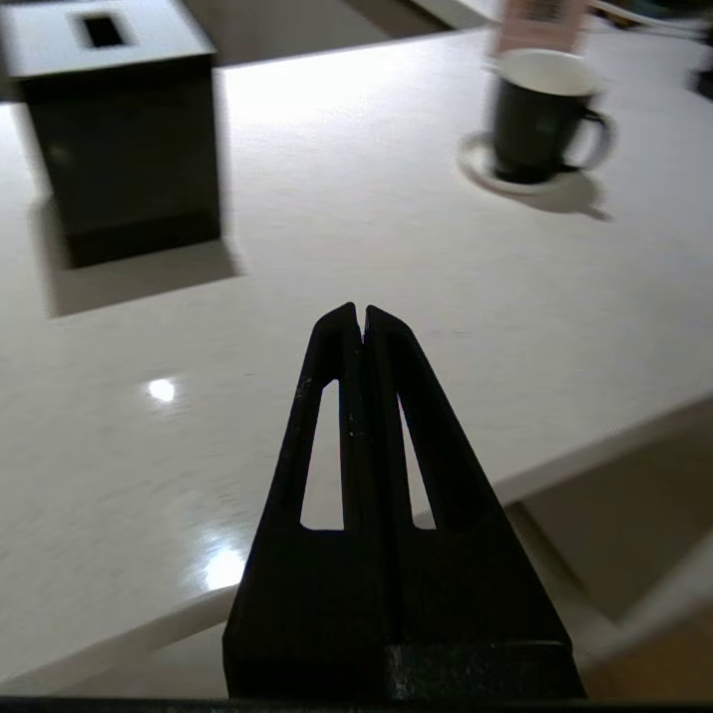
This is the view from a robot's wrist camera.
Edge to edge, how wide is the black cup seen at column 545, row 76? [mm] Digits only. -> 93
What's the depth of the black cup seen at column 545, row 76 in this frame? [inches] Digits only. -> 22.8
